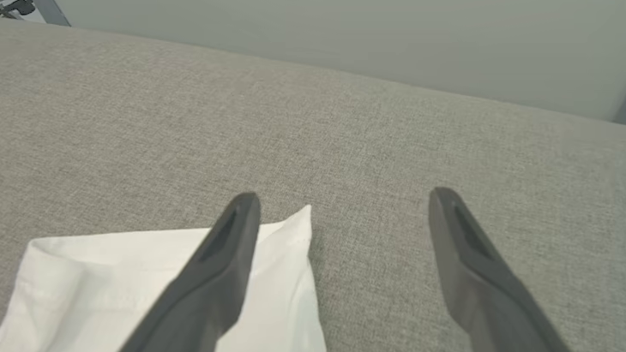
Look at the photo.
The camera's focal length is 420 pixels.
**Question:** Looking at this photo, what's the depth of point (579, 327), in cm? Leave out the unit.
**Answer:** 14.7

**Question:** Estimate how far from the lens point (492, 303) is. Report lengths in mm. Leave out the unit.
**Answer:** 74

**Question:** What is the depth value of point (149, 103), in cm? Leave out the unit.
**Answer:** 25.3

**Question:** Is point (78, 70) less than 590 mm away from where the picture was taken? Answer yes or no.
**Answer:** yes

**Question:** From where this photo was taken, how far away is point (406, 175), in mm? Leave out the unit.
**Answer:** 199

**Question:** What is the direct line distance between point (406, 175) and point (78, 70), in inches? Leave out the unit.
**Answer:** 8.9

